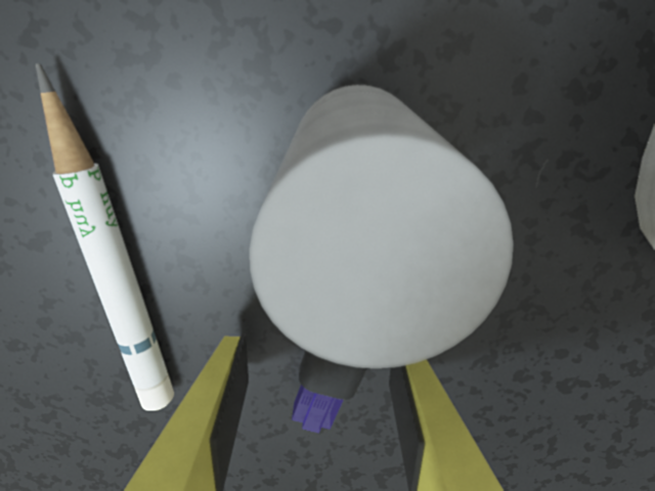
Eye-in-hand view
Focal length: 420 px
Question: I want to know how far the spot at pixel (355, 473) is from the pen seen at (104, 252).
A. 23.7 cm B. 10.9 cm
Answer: B. 10.9 cm

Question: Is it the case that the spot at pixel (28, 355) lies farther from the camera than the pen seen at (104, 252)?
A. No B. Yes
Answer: B. Yes

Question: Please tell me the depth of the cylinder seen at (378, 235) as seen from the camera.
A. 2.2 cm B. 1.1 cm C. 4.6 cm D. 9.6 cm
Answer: C. 4.6 cm

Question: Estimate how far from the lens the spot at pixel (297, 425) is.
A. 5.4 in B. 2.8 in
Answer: A. 5.4 in

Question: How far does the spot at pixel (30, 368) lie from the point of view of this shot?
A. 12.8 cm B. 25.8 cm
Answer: A. 12.8 cm

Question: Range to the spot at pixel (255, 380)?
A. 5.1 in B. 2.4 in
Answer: A. 5.1 in

